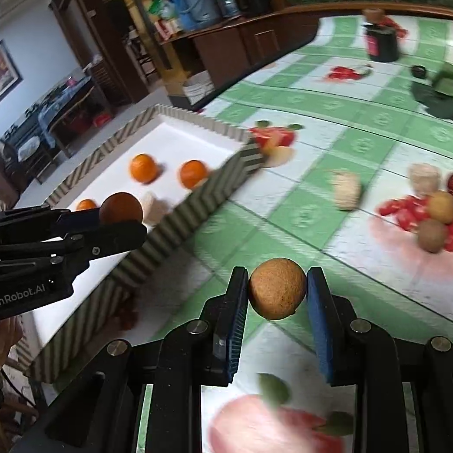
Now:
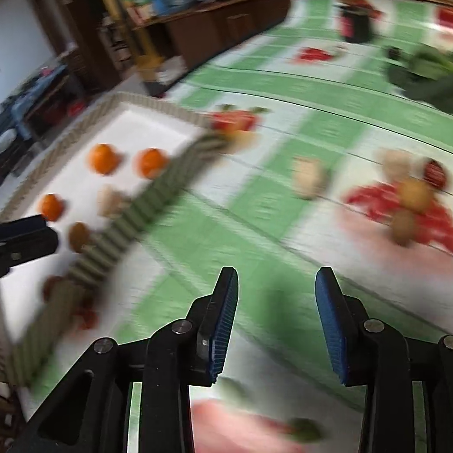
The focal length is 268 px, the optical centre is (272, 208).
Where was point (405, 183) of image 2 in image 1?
[432, 195]
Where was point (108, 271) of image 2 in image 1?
[150, 274]
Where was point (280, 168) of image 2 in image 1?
[317, 181]
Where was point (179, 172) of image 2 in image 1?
[222, 183]
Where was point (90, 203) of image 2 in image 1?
hidden
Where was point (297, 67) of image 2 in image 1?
[327, 85]
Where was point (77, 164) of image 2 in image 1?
[116, 172]
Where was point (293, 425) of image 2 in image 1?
[332, 418]
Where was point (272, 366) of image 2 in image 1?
[312, 363]
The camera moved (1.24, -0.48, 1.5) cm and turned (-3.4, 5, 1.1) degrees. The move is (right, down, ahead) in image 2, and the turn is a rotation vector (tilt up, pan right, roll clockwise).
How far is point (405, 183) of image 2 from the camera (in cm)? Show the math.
Same point in image 1: (432, 195)
Lens distortion: too large to triangulate
Depth ≈ 16.0 cm
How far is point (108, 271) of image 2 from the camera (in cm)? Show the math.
Same point in image 1: (150, 274)
Lens distortion: too large to triangulate
Depth ≈ 18.6 cm
